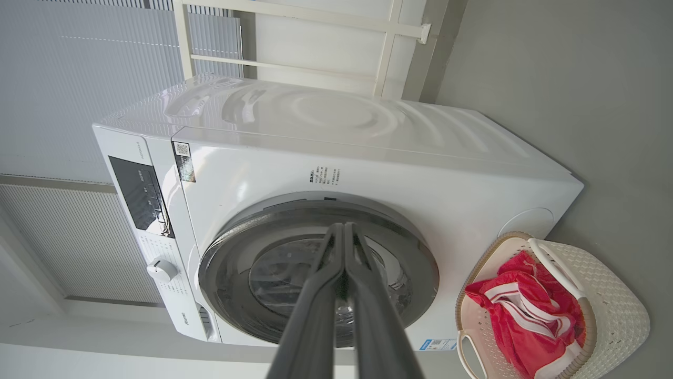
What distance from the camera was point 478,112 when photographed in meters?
0.795

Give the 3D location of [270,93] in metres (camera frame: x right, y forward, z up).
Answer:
(-0.163, 0.645, 0.289)

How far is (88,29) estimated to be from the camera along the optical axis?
0.975 metres

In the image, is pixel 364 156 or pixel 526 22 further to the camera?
pixel 526 22

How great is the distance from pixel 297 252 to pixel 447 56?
102.5 centimetres

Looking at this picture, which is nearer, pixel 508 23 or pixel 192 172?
pixel 192 172

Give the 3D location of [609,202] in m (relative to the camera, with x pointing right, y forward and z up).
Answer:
(0.473, 0.423, 0.011)

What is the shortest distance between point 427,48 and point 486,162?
0.874 m

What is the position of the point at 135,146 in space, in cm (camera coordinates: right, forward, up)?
(-31.8, 40.3, 10.0)

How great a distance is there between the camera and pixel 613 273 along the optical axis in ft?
1.235

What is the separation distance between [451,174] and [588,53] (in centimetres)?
38.7

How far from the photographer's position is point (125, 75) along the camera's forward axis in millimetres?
1083

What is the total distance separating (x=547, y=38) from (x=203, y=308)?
1.039 metres

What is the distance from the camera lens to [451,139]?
0.538 meters

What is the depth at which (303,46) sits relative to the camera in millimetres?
1190

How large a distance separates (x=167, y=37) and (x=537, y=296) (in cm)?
145.9

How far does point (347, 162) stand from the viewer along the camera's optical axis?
41.1cm

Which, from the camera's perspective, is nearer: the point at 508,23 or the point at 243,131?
the point at 243,131

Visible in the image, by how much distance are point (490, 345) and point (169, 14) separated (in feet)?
4.945

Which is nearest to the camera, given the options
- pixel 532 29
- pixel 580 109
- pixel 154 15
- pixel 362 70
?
pixel 580 109

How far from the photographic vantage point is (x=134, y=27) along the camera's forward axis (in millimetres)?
991

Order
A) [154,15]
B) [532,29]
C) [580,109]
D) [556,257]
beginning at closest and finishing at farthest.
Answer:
[556,257], [580,109], [532,29], [154,15]

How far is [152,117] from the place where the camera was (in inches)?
17.63
